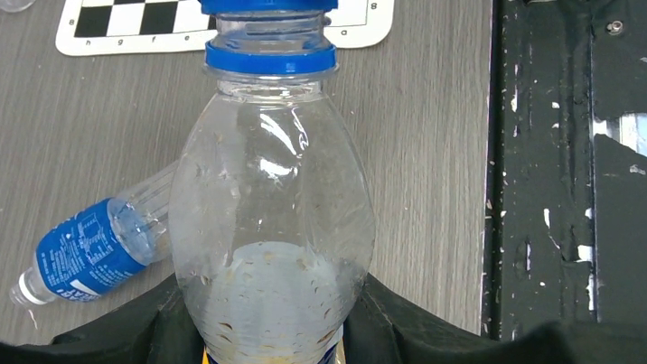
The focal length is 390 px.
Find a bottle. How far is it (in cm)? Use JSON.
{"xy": [105, 244], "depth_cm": 28.4}
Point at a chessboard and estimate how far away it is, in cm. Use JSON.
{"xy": [105, 26], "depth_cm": 39.9}
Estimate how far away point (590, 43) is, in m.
0.30
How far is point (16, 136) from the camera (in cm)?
39.5
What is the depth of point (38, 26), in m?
0.42
